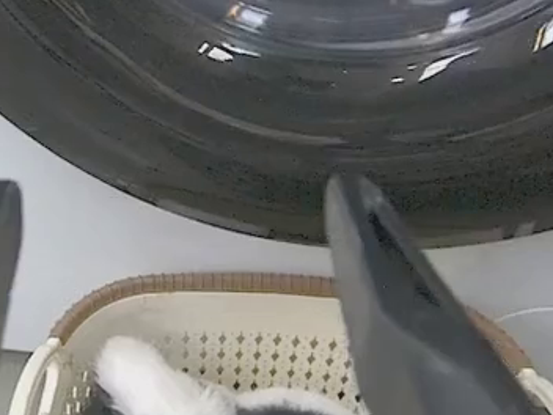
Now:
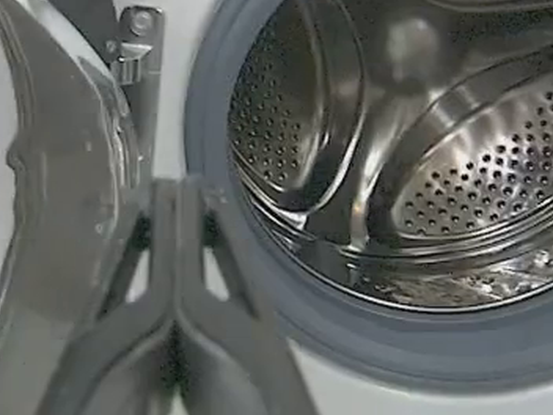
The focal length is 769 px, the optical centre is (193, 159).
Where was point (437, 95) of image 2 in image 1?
out of view
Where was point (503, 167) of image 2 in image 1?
out of view
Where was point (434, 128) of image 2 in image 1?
out of view
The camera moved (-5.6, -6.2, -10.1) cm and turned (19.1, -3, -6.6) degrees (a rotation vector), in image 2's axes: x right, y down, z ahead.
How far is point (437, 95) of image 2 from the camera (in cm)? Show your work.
Match in image 1: out of view, so can't triangulate
Depth by eye ≈ 81.4 cm
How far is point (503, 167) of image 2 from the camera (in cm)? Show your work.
Match in image 1: out of view, so can't triangulate
Depth by eye ≈ 81.4 cm
